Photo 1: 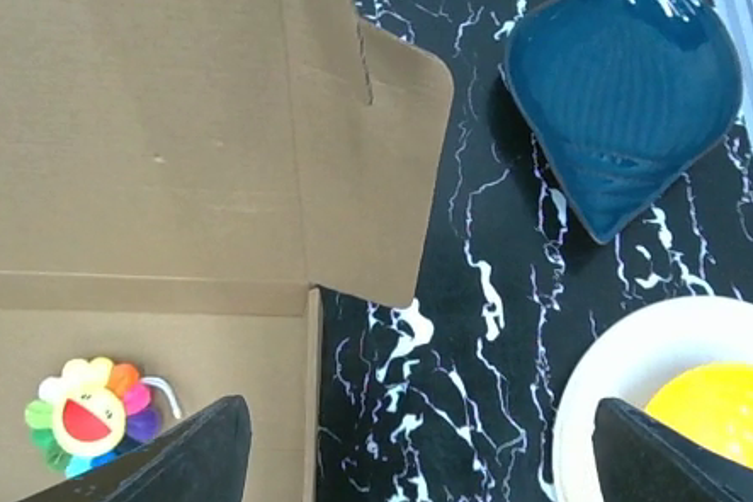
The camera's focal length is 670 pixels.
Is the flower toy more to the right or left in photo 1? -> Left.
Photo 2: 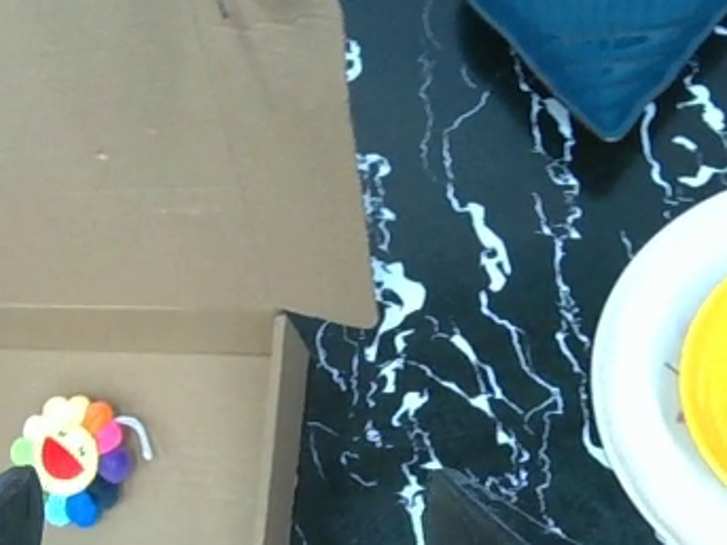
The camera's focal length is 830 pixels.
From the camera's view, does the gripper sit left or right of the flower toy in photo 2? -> Right.
